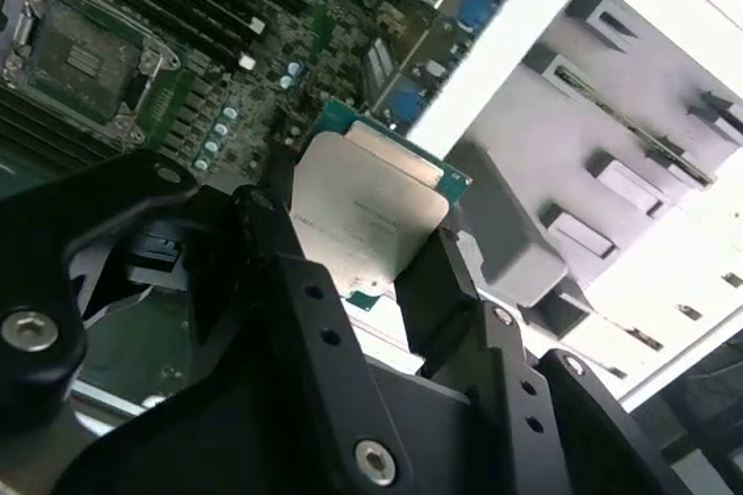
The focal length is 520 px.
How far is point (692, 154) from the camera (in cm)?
35.2
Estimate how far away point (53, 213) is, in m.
0.080
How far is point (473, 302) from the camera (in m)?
0.123
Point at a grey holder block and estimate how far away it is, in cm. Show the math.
Location: (601, 15)
Edges: (593, 33), (616, 4)
Size in pixels = √((616 - 593)² + (33 - 4)²) = 37 px
Real size ≈ 2.0 cm
Distance from the camera = focal length × real size / size in pixels = 520 × 2.0 / 37 = 28.1 cm
